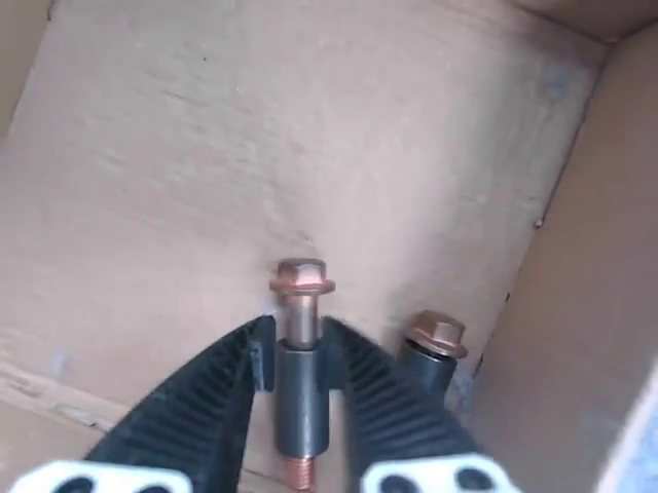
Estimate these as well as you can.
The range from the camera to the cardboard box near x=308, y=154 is 16 cm.
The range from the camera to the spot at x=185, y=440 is 8 cm.
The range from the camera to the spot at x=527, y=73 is 16 cm.
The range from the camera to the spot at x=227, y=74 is 16 cm.
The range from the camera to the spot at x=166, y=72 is 15 cm.
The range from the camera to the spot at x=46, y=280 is 16 cm.
